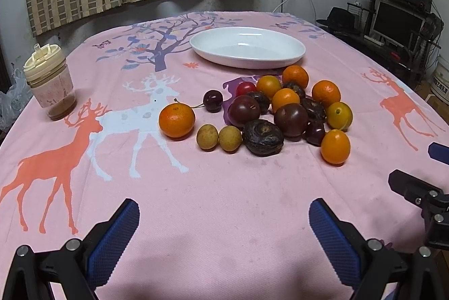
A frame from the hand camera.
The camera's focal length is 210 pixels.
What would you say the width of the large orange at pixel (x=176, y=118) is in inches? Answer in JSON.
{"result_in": 1.7}
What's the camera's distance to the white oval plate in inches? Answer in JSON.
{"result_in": 18.2}
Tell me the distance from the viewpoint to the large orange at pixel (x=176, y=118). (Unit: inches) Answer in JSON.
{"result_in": 9.0}
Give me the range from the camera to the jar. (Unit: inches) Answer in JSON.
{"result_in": 9.3}
